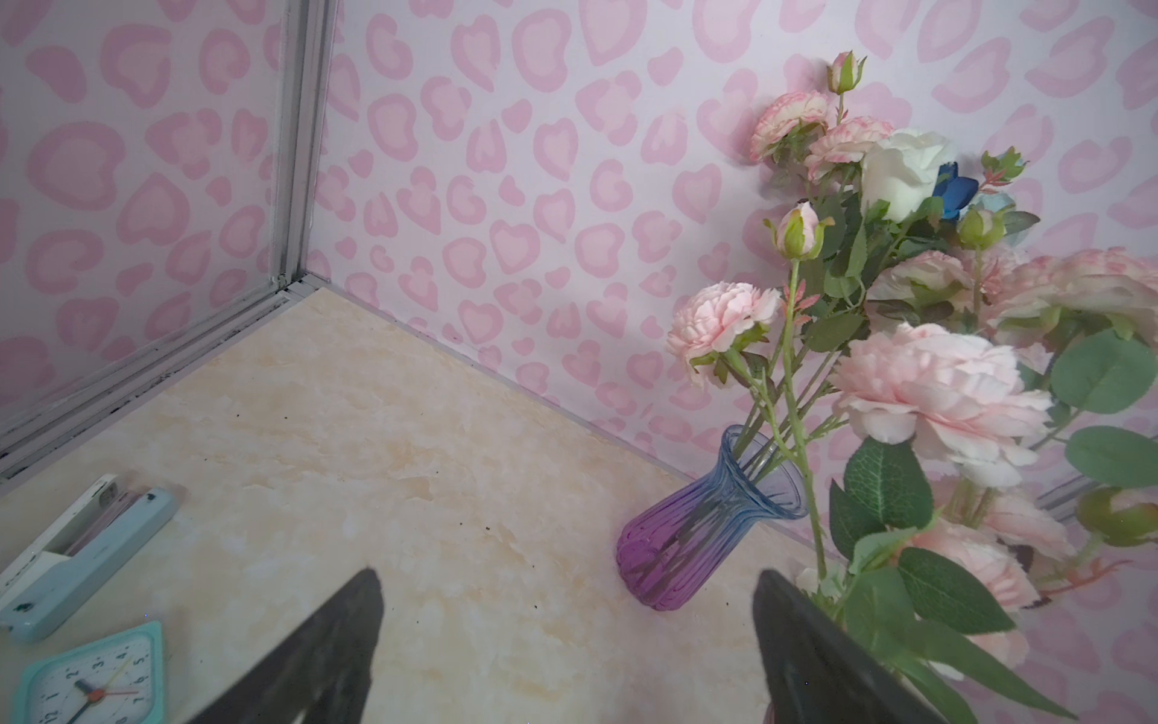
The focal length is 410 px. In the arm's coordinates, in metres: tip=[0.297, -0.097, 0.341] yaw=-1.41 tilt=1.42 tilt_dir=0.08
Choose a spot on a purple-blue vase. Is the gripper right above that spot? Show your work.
Purple-blue vase: pixel (677, 541)
Going straight down, the gripper lands: below the picture
Error right in the picture ≈ 0.270 m
Error up in the picture ≈ 0.208 m
Picture right, in the arm's axes = (cos(yaw), sin(yaw)) = (cos(-1.41), sin(-1.41)) = (0.160, -0.987)
Picture up, in the arm's axes = (-sin(yaw), cos(yaw)) = (0.987, 0.160)
Move = error right · picture right + error up · picture up = 0.270 · (0.160, -0.987) + 0.208 · (0.987, 0.160) = (0.248, -0.233) m
New position = tip + move = (0.297, -0.097) + (0.248, -0.233) = (0.545, -0.330) m
Distance to move = √(0.248² + (-0.233)²) = 0.340 m
Lined up (within 0.02 m)? 0.340 ≥ 0.02, so no
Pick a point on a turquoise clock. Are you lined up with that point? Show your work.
Turquoise clock: pixel (98, 685)
Going straight down, the gripper lands: below the picture
Error right in the picture ≈ -0.156 m
Error up in the picture ≈ 0.048 m
Picture right, in the arm's axes = (cos(yaw), sin(yaw)) = (cos(-1.41), sin(-1.41)) = (0.160, -0.987)
Picture up, in the arm's axes = (-sin(yaw), cos(yaw)) = (0.987, 0.160)
Move = error right · picture right + error up · picture up = -0.156 · (0.160, -0.987) + 0.048 · (0.987, 0.160) = (0.022, 0.162) m
New position = tip + move = (0.297, -0.097) + (0.022, 0.162) = (0.319, 0.065) m
Distance to move = √(0.022² + 0.162²) = 0.163 m
Lined up (within 0.02 m)? 0.163 ≥ 0.02, so no
